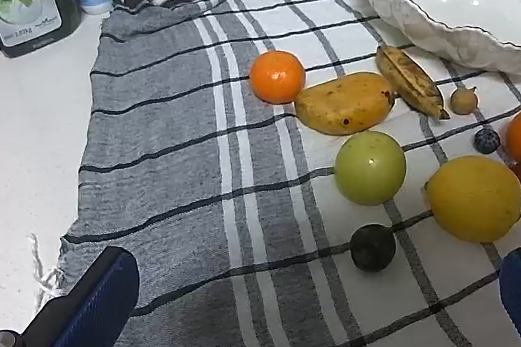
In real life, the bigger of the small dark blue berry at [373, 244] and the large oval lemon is the large oval lemon.
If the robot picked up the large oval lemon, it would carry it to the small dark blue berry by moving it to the left in the frame.
